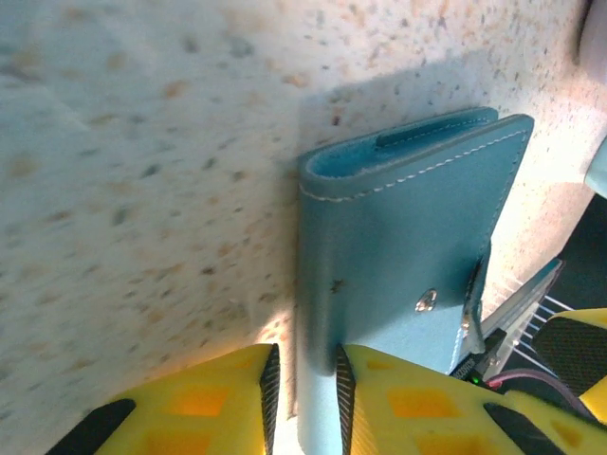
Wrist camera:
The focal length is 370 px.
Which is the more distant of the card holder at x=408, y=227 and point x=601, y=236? point x=601, y=236
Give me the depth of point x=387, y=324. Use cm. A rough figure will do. 10 centimeters
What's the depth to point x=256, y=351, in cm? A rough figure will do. 8 centimeters
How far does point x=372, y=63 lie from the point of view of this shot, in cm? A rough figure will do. 8 centimeters
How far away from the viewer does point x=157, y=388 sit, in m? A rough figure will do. 0.07 meters
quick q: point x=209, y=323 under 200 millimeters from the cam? yes
